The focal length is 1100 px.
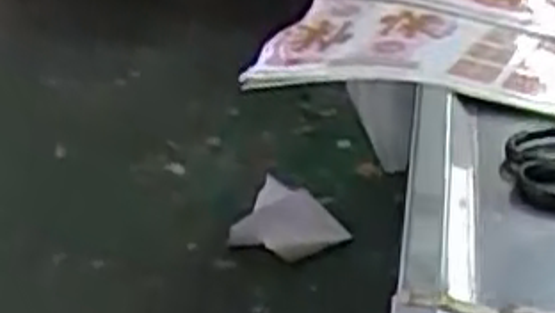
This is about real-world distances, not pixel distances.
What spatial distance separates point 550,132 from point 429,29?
0.165 meters

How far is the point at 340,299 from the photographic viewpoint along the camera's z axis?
1457mm

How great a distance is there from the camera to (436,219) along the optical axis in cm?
90.3

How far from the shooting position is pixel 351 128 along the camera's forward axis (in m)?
1.825

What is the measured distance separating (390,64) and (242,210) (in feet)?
3.370

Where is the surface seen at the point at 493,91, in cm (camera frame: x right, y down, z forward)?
(14.8, -4.5, 75.1)

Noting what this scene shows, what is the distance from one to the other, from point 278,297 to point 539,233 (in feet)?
2.956

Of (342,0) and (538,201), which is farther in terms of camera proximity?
(342,0)

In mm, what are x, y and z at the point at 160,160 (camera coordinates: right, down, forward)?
(-203, 9, 1952)

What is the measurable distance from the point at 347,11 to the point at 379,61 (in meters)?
0.084

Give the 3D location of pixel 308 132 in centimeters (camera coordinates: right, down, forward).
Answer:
(5.2, -3.9, 182.8)

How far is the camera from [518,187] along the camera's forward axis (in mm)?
657

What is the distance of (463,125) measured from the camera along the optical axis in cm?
78.2

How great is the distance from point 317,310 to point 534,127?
2.613ft

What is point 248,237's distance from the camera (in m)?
1.781

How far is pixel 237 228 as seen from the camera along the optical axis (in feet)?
5.861

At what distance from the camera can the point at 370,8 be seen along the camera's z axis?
0.867 m

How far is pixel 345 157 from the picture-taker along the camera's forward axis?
1.805 meters

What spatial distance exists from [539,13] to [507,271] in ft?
0.869
